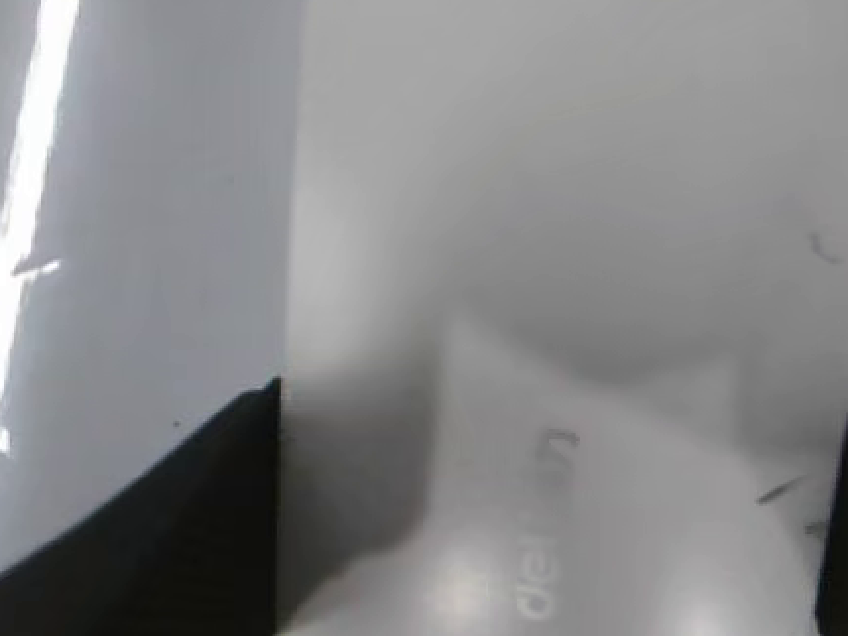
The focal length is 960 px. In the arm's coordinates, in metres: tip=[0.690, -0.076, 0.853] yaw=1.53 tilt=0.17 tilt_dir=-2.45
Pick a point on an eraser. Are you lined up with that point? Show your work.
Eraser: at (581, 306)
Going straight down, the gripper lands at: (544, 452)
Error right in the picture ≈ 0.005 m
Error up in the picture ≈ 0.026 m
Picture right, in the arm's axes = (cos(yaw), sin(yaw)) = (cos(1.53), sin(1.53)) = (0.041, 0.999)
Picture up, in the arm's axes = (-sin(yaw), cos(yaw)) = (-0.999, 0.041)
Move = error right × picture right + error up × picture up = 0.005 × (0.041, 0.999) + 0.026 × (-0.999, 0.041) = (-0.026, 0.006) m
Target = tip + move = (0.690, -0.076) + (-0.026, 0.006) = (0.664, -0.070) m
Length of the move = √((-0.026)² + 0.006²) = 0.027 m
Lined up (within 0.02 m)? 0.027 ≥ 0.02, so no
